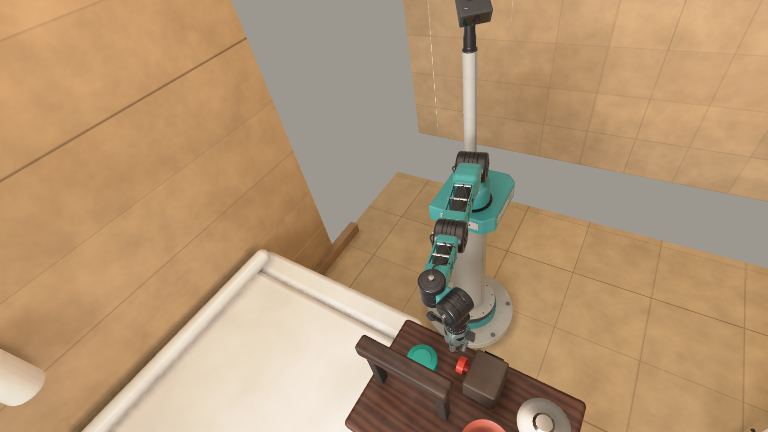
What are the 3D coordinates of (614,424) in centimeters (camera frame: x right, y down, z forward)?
(104.0, 94.0, 169.7)

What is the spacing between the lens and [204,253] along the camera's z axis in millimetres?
1757

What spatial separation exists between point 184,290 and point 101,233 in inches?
18.39

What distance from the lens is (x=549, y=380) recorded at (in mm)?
1869

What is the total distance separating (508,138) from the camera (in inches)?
121.18

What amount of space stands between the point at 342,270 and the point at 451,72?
1742 millimetres

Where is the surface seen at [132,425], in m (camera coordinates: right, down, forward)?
(-1.004, 0.836, 1.501)

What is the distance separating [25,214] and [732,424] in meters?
2.807

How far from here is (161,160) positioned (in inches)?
57.87

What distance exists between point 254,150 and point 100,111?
658mm

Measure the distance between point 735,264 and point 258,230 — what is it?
266.4 centimetres

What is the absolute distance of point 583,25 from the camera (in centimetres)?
226.0

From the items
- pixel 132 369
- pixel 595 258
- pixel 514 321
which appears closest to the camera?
pixel 132 369

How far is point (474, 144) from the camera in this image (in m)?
1.571

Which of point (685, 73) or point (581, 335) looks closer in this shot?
point (581, 335)

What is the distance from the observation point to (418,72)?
310.6cm

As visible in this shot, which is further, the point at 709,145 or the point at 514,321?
the point at 709,145

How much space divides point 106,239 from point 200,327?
0.581m

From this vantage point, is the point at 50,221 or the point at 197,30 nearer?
the point at 50,221

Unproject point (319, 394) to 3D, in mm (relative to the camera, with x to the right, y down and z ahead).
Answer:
(-251, 694, 1463)

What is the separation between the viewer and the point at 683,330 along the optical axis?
1.927 meters

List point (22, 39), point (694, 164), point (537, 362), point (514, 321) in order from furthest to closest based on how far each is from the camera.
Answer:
point (694, 164)
point (514, 321)
point (537, 362)
point (22, 39)

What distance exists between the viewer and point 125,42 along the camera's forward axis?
49.62 inches
